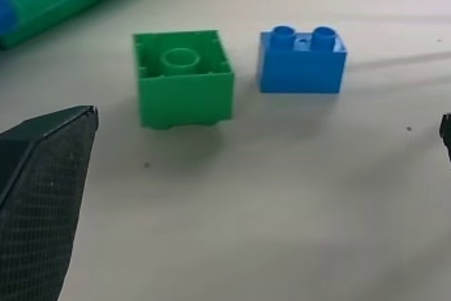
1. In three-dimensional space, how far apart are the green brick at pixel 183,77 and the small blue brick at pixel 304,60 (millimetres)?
52 mm.
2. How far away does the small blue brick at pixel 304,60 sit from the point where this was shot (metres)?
0.19 m.
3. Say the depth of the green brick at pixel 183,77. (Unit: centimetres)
16 cm.
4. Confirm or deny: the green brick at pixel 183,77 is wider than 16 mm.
Yes.
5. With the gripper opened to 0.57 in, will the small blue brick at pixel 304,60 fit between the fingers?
No.
